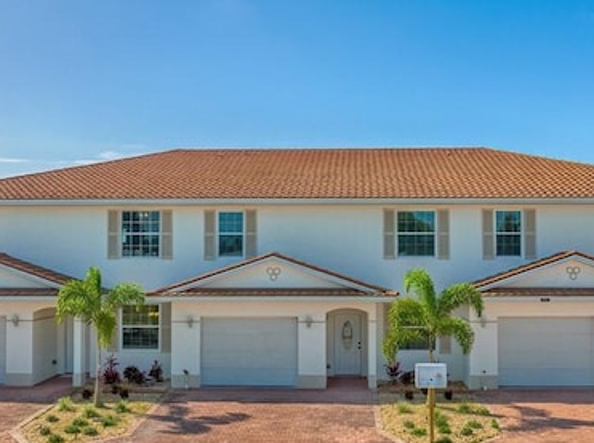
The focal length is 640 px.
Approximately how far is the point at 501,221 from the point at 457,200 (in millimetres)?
1842

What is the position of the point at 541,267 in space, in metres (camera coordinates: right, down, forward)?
(7.68, 1.45, 19.73)

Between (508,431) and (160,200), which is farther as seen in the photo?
(160,200)

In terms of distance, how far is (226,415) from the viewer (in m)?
17.3

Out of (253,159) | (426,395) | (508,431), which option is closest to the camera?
(508,431)

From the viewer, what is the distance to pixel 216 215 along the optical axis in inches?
874

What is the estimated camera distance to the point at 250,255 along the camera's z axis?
22.0 m

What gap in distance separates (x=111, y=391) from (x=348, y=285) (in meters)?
8.01

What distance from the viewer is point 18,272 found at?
20.8m

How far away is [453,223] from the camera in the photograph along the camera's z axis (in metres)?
21.5

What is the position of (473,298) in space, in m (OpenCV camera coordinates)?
(5.01, 2.18, 18.00)

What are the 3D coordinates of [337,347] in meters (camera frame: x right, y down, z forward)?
(1.37, 4.28, 21.64)

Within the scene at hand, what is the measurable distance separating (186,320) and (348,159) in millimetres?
10329

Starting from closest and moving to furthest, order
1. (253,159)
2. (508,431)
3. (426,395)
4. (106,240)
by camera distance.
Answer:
(508,431) < (426,395) < (106,240) < (253,159)

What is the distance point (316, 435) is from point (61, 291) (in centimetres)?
837

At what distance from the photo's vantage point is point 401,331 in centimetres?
1748

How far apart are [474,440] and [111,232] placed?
1388 cm

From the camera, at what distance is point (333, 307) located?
19.7m

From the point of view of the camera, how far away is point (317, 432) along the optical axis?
51.3ft

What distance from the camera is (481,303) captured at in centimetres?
1808

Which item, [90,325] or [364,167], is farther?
[364,167]

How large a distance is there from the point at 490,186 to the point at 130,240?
501 inches

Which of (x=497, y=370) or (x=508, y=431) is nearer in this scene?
(x=508, y=431)
